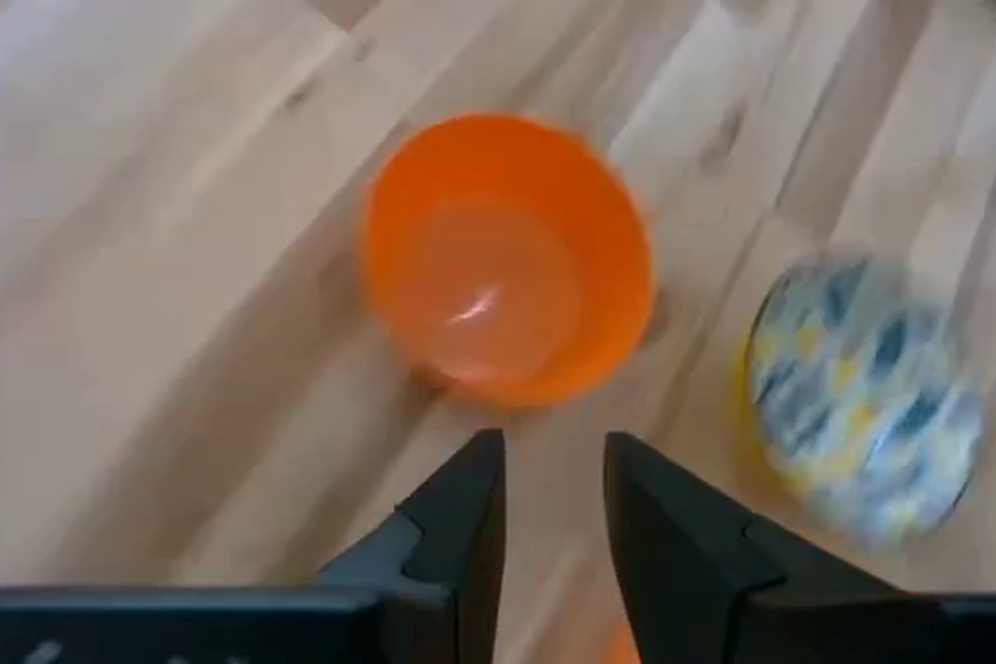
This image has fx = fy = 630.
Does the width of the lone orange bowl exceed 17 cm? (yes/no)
No
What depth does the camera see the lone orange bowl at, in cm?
Roughly 28.6 cm
